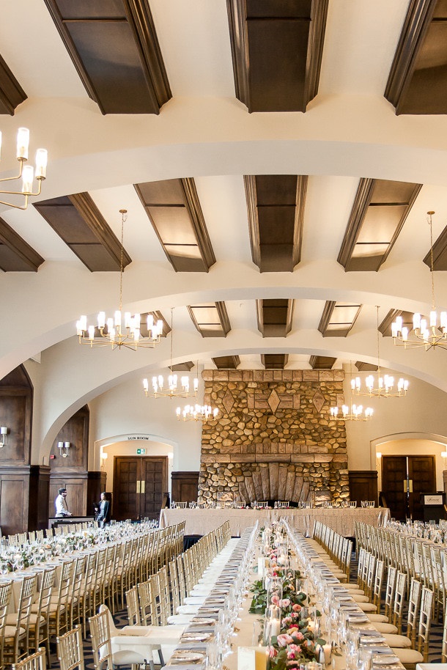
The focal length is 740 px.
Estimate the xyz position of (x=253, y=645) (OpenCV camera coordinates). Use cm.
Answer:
(17, 178, 413)

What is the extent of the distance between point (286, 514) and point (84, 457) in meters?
6.38

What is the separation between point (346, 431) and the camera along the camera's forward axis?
71.6 feet

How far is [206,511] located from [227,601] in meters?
13.5

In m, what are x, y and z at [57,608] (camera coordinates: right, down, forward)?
(-1.71, 2.82, 7.61)

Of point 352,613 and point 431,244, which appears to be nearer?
point 352,613

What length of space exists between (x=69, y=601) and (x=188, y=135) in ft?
17.2

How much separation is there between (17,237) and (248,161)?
521 cm

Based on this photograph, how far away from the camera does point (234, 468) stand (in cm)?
2160

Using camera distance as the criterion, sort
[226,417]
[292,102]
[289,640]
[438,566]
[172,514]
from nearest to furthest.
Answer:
1. [289,640]
2. [292,102]
3. [438,566]
4. [172,514]
5. [226,417]

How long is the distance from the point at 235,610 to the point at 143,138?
4.18 meters

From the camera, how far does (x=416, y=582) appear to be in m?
6.38

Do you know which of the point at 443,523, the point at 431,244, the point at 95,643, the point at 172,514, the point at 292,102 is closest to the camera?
the point at 95,643

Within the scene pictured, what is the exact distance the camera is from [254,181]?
8.64 meters

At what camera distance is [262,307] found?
14625 millimetres

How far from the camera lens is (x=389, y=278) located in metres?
12.1

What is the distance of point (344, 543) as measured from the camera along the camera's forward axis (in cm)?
1128

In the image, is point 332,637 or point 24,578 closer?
point 332,637

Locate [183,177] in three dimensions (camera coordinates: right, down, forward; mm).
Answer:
(-390, -1570, 7662)

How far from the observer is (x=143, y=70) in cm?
620

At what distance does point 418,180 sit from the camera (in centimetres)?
737

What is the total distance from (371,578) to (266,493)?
12445 mm

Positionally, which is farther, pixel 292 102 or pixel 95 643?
pixel 292 102
